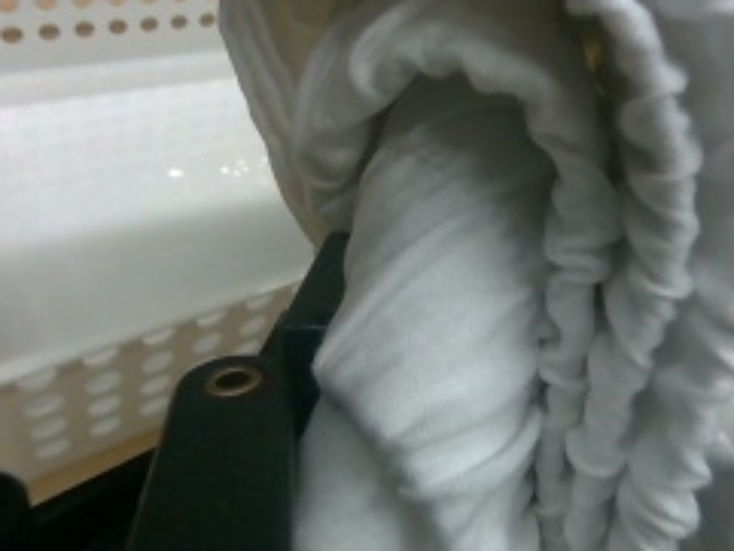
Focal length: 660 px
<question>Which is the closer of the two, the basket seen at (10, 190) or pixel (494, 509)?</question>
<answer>Pixel (494, 509), by the look of it.</answer>
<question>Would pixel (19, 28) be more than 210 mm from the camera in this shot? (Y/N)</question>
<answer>Y</answer>
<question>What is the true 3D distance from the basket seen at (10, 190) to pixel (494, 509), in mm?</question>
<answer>About 276 mm, straight-line.</answer>
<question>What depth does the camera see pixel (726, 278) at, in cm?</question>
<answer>Roughly 5.8 cm.</answer>
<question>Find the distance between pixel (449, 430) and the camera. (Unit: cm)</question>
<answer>It's roughly 7.0 cm from the lens.</answer>
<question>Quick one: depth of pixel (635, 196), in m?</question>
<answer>It's 0.061 m away.</answer>
